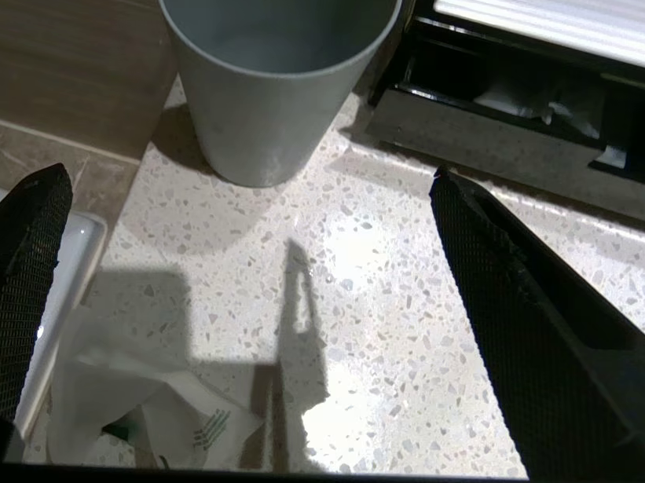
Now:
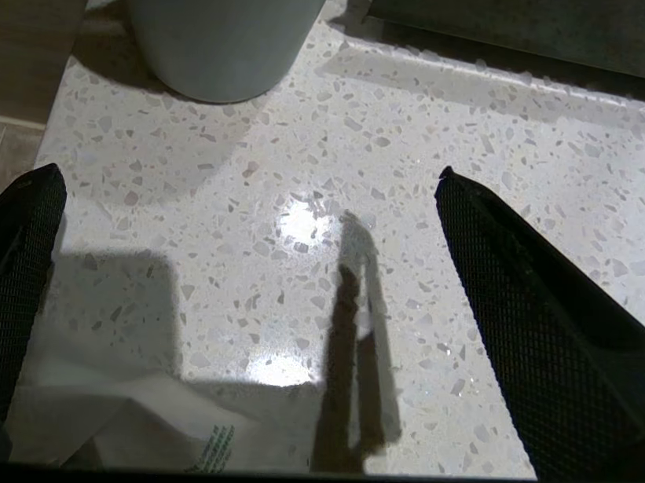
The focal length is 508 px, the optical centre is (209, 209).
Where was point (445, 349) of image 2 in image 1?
[391, 382]
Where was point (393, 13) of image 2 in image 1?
[383, 135]
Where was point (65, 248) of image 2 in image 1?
[134, 279]
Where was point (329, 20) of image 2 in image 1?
[339, 129]
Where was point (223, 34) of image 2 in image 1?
[250, 155]
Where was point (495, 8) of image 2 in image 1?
[454, 141]
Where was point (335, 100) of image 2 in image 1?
[335, 191]
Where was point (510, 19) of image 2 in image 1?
[466, 149]
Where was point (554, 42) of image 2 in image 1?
[502, 167]
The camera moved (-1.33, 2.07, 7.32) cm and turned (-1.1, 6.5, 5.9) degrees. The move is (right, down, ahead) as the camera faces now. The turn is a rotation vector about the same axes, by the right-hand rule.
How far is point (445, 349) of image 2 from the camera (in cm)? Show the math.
Match in image 1: (391, 382)
Lens distortion: small
Without the rotation = (391, 382) rotated by (1.1, -6.5, -5.9) degrees = (343, 350)
Disparity in x = 343 - 445 = -102 px
Pixels from centre = 343 - 209 = 134 px
Depth = (focal length · move right - pixels from centre · move ahead) / disparity = (508 · (-1.33) - 134 · 7.32) / (-102) = (-675.64 - 980.88) / (-102) = -1656.52 / (-102) = 16.2 cm
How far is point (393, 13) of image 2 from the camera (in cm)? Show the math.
Match in image 1: (383, 135)
Lens distortion: small
Without the rotation = (383, 135) rotated by (1.1, -6.5, -5.9) degrees = (313, 113)
Disparity in y = 113 - 13 = 100 px
Pixels from centre = 113 - 209 = -96 px
Depth = (focal length · move down - pixels from centre · move ahead) / disparity = (508 · 2.07 - (-96) · 7.32) / 100 = (1051.56 - (-702.72)) / 100 = 1754.28 / 100 = 17.5 cm
